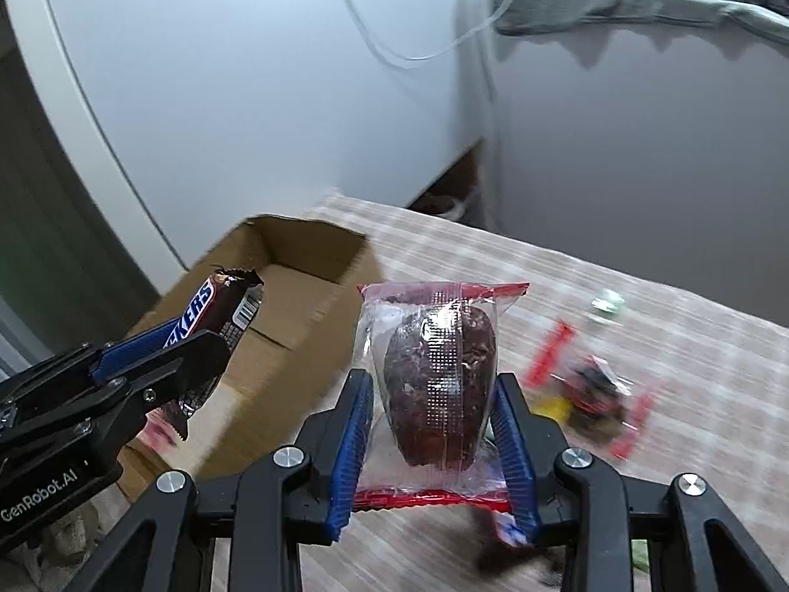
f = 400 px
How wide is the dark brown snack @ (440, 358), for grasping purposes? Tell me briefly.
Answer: roughly 1.2 inches
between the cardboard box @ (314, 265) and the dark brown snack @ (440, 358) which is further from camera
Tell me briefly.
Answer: The cardboard box.
